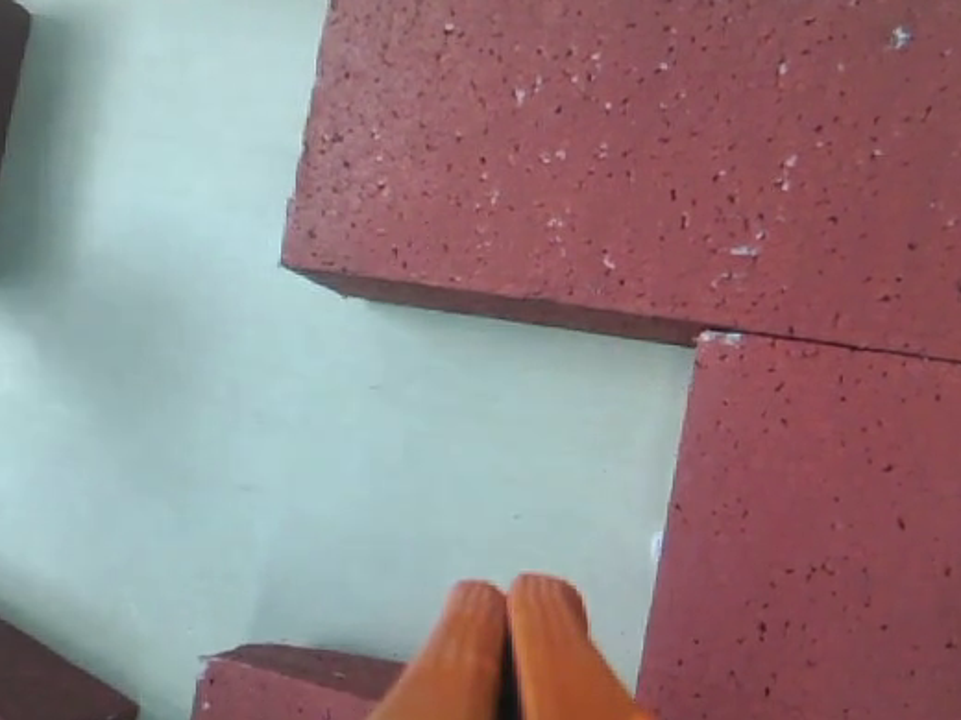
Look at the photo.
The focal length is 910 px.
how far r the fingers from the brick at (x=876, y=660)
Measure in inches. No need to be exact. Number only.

6

